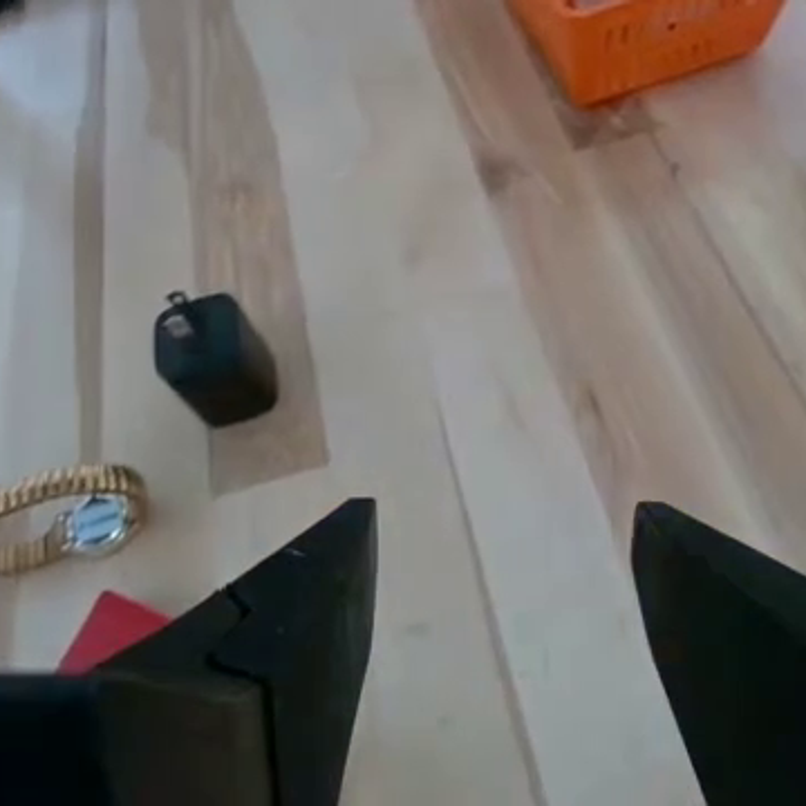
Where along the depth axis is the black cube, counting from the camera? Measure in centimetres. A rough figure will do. 25 cm
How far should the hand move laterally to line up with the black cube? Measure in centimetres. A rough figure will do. 9 cm left
